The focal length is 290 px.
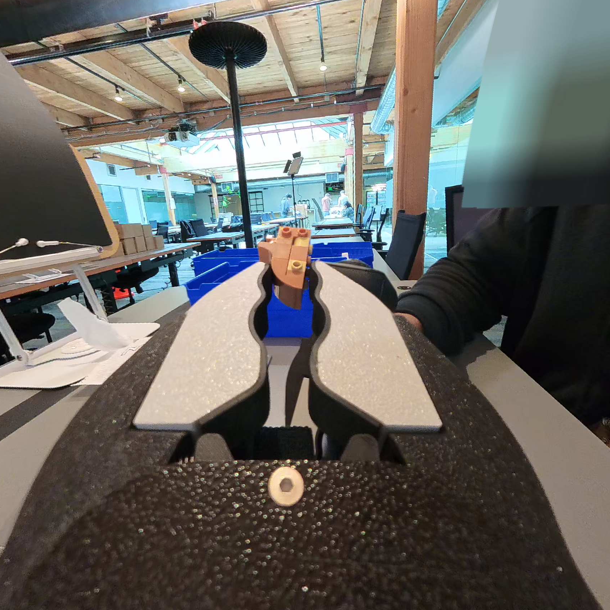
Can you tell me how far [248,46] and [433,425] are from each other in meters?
1.954

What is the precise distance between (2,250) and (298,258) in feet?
1.696

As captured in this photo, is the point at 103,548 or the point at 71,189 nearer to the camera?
the point at 103,548

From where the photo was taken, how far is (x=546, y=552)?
0.050 m

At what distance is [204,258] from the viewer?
86.4 cm

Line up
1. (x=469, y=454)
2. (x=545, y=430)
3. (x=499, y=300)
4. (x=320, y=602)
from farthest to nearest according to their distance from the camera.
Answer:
(x=499, y=300) > (x=545, y=430) > (x=469, y=454) > (x=320, y=602)

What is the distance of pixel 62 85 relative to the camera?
4347 mm

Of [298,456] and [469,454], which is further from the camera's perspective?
[298,456]

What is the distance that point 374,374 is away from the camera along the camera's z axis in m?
0.076

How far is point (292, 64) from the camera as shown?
4564 mm

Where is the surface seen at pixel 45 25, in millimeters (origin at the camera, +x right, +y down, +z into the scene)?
(-1859, -2005, 1868)

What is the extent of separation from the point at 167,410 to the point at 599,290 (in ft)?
1.208

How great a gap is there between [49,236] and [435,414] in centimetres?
62.1

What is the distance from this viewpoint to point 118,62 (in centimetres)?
402.5

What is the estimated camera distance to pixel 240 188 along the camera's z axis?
1.664 m

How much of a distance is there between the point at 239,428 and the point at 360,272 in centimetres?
11.3

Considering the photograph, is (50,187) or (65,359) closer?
(65,359)

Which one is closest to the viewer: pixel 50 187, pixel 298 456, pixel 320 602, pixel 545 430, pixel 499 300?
pixel 320 602

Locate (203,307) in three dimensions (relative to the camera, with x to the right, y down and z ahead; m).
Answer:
(-0.034, 0.001, 0.095)

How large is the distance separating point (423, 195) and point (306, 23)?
143.58 inches

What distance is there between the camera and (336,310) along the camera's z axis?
0.316ft

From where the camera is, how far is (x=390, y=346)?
0.085 m

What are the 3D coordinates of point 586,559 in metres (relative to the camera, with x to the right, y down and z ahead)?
(0.164, 0.148, 0.187)
